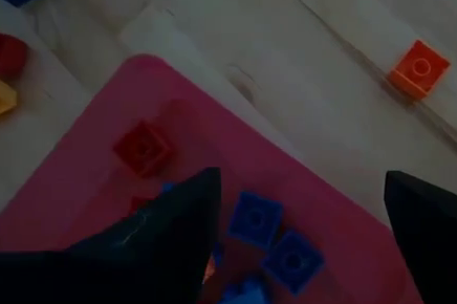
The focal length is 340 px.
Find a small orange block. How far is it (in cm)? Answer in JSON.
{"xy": [416, 73], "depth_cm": 25.0}
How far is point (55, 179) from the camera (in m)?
0.276
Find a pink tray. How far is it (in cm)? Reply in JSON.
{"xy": [72, 199], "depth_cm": 27.2}
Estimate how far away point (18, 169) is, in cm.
27.9
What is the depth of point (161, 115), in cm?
28.0
